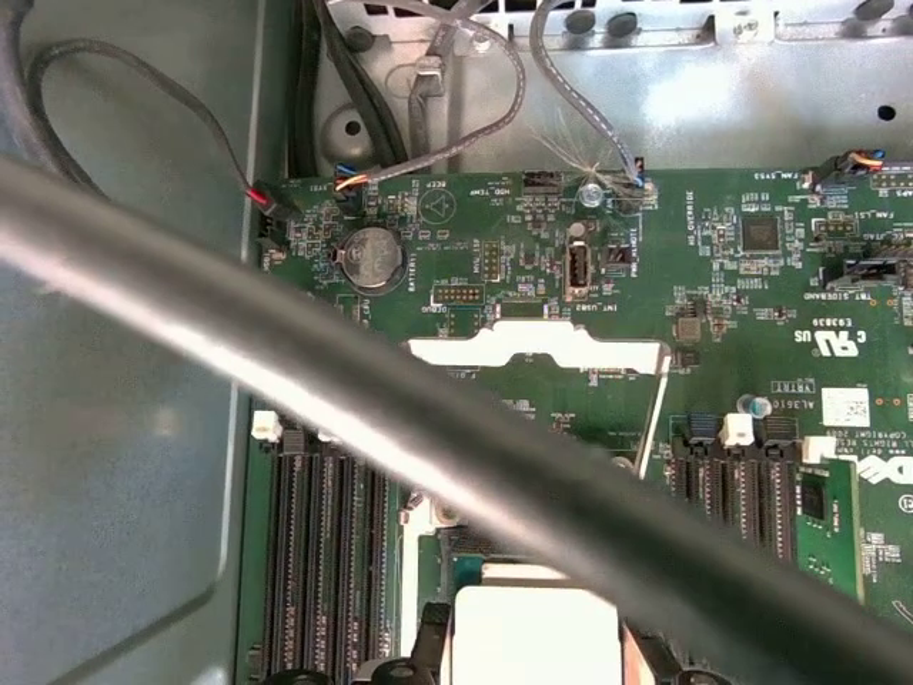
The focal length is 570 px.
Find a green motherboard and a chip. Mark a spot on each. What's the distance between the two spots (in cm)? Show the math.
Green motherboard: at (739, 286), depth ≈ 17.4 cm
Chip: at (759, 229), depth ≈ 17.5 cm
Offset in the image plane ≈ 1.9 cm
Depth offset = 17.5 − 17.4 = 0.1 cm
Total distance = √(offset in the image plane² + depth offset²) = √(1.9² + 0.1²) = 1.9 cm
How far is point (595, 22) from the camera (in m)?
0.20
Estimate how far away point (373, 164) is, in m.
0.21
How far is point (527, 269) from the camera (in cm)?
18.2
